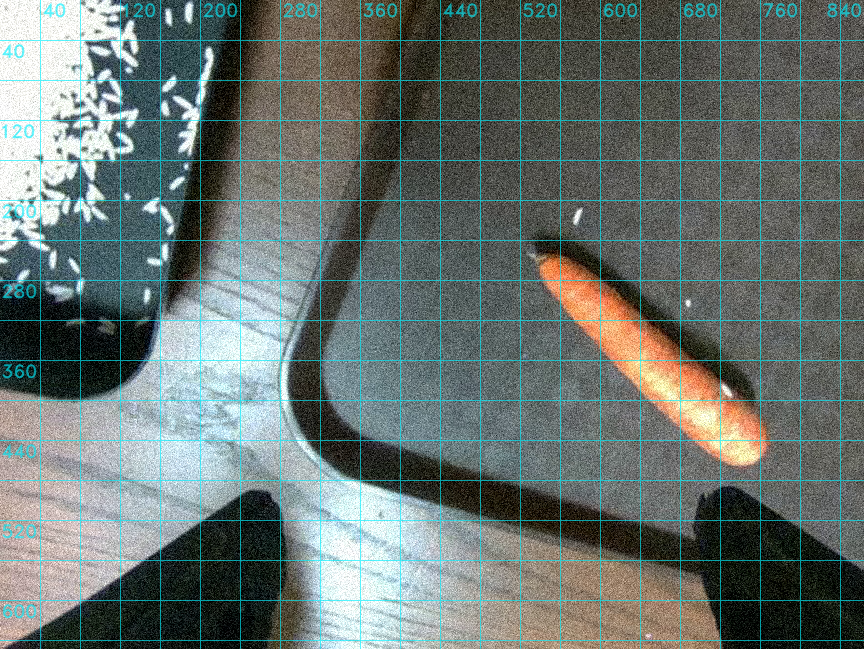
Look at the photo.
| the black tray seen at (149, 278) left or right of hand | left |
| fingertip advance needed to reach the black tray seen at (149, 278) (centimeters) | 14.3 |
